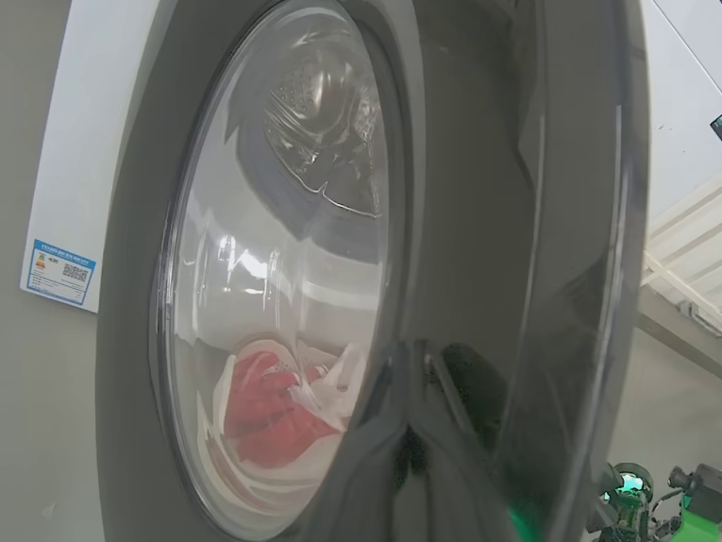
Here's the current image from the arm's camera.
Determine whether point (88,317) is positioned at a distance of less than 40 cm from the camera.
no

How far is point (13,289) beyond point (17,506) as seen from the camera in centimeters?
by 14.8 cm

Which is the closer of the two, point (704,412) or point (15,363)?
Pretty sure it's point (15,363).

How far is point (76,389) from me, looking through this camera in centimeters?
Approximately 66.5 cm.

